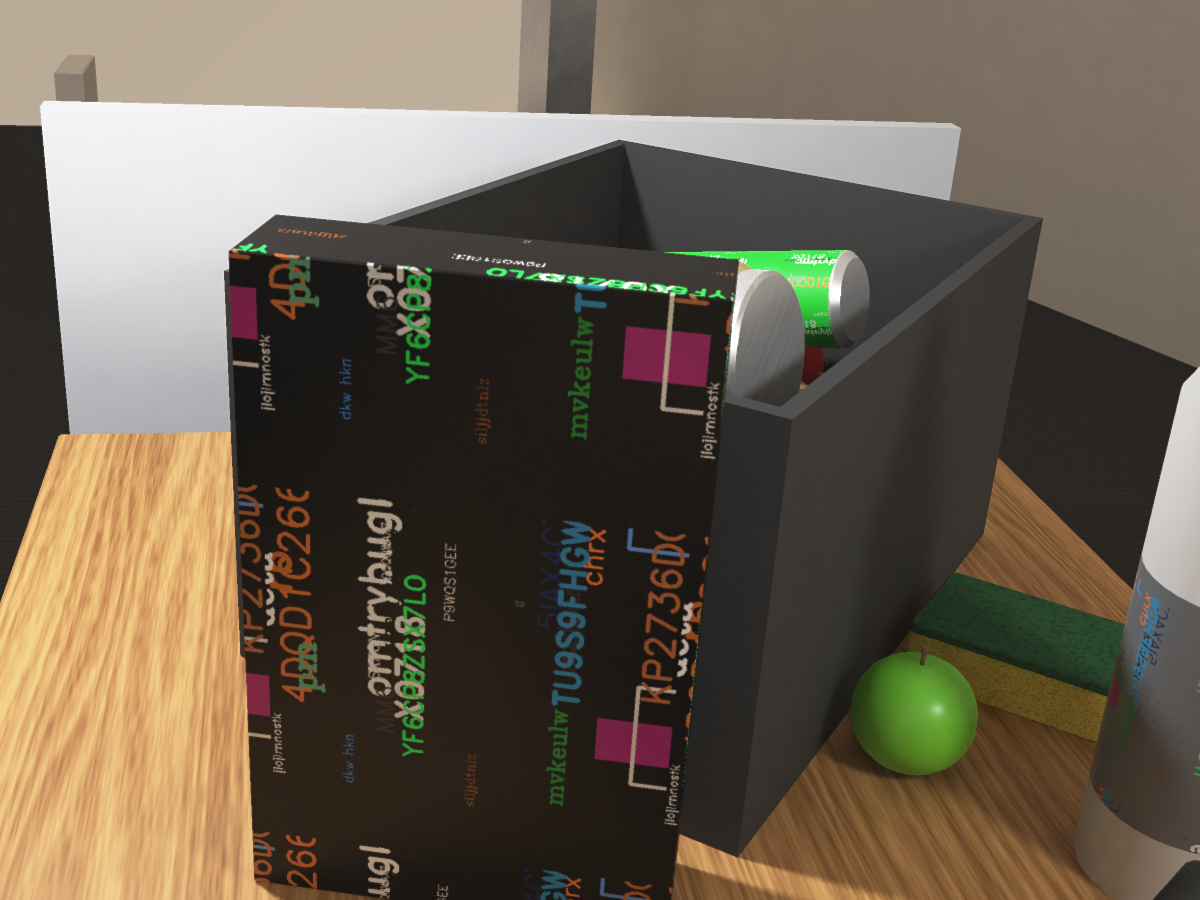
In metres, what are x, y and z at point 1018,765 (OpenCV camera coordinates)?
(0.216, 0.163, 0.767)

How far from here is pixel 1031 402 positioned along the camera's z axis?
10.323ft

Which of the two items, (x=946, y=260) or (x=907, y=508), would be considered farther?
(x=946, y=260)

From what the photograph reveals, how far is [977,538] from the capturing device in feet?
3.263

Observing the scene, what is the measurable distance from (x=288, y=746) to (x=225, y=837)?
8.8cm

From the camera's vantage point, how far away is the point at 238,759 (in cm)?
73.0

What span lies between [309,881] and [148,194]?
637 mm

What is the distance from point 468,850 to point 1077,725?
34.9 cm

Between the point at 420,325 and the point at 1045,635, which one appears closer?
the point at 420,325

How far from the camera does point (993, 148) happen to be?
12.558 feet

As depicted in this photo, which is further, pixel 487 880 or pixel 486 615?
pixel 487 880

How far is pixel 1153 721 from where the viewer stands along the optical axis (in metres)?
0.640

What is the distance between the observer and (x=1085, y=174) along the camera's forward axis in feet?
11.783

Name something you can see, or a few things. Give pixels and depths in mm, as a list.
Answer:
- box (472, 555): 572 mm

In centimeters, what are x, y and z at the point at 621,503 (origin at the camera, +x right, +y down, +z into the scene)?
(0.8, 2.0, 55.4)

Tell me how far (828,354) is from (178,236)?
1.640ft

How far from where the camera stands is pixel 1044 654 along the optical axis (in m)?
0.800

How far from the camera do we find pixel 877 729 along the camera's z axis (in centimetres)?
73.1
